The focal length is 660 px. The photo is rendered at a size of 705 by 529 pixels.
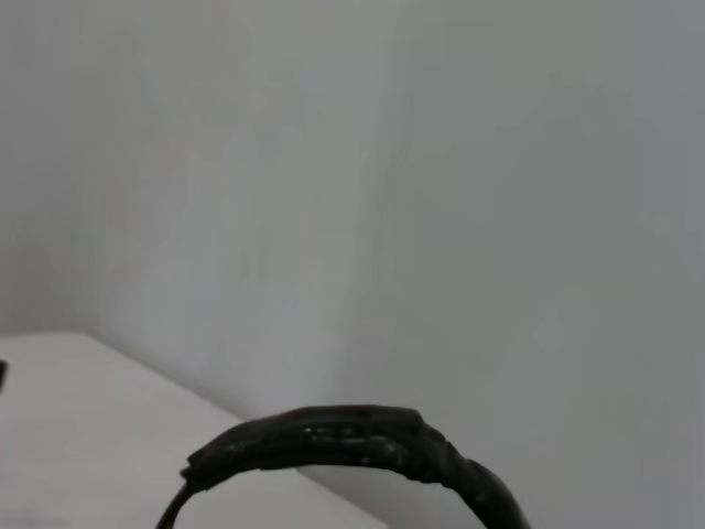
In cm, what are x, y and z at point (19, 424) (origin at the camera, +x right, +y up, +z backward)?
(-28.2, -13.2, -55.8)

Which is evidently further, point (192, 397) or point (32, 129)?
point (32, 129)

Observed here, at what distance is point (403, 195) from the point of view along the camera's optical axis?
50.2 centimetres

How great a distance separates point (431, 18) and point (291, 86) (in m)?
0.151

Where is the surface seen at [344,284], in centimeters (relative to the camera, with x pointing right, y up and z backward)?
(-1.3, -1.5, -54.7)

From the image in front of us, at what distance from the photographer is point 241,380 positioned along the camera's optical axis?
2.102 feet

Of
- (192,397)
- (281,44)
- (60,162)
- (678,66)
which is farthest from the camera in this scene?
(60,162)

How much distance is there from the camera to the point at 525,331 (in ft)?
1.438

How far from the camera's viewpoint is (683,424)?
37.5 centimetres

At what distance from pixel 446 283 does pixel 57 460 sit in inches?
12.58

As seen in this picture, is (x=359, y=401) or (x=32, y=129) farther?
(x=32, y=129)

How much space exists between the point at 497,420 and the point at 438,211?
0.497ft

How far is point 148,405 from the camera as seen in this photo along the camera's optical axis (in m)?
0.635

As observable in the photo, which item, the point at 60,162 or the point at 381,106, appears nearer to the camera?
the point at 381,106

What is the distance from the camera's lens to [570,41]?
1.353 ft

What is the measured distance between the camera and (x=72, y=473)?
49.0cm

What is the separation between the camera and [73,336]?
828mm

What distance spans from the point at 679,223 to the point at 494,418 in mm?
175

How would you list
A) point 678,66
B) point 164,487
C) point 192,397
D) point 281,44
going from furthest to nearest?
point 192,397
point 281,44
point 164,487
point 678,66

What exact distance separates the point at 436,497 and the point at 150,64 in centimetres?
53.6

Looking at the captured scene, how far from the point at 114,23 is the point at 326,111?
372 millimetres

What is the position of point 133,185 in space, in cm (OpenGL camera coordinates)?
(-25.6, 9.1, -76.0)

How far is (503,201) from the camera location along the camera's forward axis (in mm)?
445
